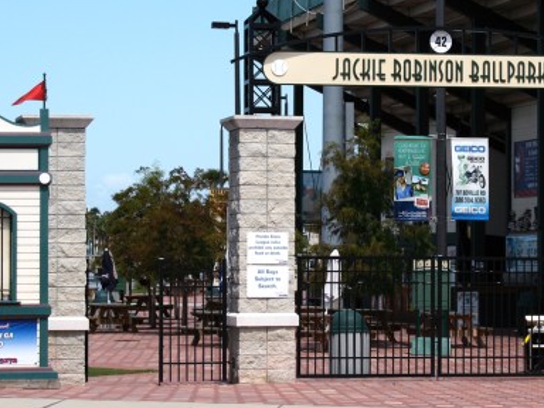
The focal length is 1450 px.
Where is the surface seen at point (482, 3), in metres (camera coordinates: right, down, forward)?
(6.33, -6.03, 43.40)

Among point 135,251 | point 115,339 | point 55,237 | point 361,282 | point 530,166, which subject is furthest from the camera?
point 530,166

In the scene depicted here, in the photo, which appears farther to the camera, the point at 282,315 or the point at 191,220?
the point at 191,220

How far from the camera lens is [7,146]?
1826 centimetres

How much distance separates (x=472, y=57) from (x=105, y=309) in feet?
58.2

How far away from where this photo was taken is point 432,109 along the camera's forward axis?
62416mm

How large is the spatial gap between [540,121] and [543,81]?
1914 cm

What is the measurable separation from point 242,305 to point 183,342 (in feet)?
40.2

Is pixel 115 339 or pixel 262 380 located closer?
pixel 262 380

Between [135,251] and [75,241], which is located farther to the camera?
[135,251]

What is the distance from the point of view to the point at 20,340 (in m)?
18.3

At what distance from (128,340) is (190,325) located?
25.4ft

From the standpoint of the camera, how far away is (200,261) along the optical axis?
1813 inches

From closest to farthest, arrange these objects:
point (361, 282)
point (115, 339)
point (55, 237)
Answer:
point (55, 237) → point (361, 282) → point (115, 339)

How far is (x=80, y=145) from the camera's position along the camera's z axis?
18.9 metres

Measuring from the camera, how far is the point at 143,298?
1528 inches

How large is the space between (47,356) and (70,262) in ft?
4.05

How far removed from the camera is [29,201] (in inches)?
719

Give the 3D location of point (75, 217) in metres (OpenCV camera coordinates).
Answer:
(-2.54, 0.17, 18.78)

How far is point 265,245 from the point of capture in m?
19.6

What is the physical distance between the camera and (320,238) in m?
32.4

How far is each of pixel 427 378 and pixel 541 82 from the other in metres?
4.53

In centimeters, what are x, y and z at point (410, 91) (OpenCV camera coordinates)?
(545, -445, 5702)
